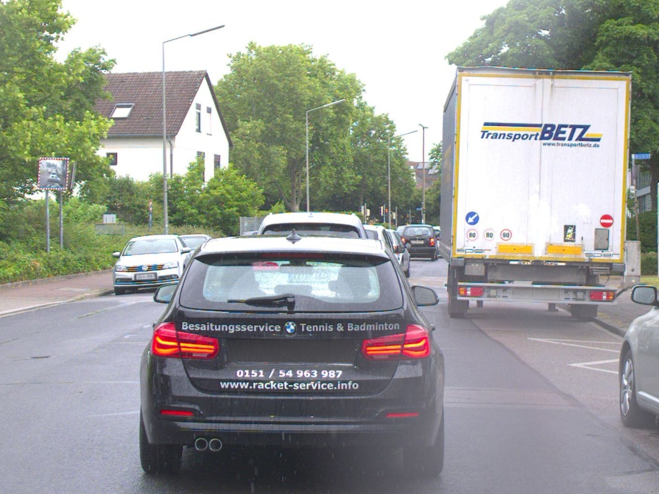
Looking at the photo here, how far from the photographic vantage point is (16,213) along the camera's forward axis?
150 ft

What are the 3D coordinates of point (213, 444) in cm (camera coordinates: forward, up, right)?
(854, -103, -61)

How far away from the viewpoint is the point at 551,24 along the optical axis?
5282 centimetres

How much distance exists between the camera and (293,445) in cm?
855

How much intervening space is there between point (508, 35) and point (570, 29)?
3.93m

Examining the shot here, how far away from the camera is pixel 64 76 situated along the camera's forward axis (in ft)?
158

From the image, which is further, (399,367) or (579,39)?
(579,39)

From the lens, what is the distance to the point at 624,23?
2039 inches

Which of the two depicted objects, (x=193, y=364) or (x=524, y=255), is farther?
(x=524, y=255)

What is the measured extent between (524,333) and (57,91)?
34.4 m

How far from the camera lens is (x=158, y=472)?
354 inches

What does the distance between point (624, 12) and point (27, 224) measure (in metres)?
20.5

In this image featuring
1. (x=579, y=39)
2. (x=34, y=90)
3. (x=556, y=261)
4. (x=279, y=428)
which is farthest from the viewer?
(x=579, y=39)

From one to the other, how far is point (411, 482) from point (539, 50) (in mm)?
45203

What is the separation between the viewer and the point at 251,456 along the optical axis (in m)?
8.72

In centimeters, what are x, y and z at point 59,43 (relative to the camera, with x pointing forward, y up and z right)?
(4732, 593, -793)

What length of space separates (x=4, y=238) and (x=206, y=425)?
30.3 meters

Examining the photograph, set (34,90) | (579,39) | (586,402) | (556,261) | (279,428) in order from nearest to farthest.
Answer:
1. (279,428)
2. (586,402)
3. (556,261)
4. (34,90)
5. (579,39)

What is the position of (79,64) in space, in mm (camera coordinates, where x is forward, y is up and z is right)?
(48646, 5456, -7537)

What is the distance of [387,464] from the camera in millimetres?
8564

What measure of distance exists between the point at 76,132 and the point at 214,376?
41261mm

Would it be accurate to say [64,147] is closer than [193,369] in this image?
No

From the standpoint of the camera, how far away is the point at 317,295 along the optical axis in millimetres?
9275
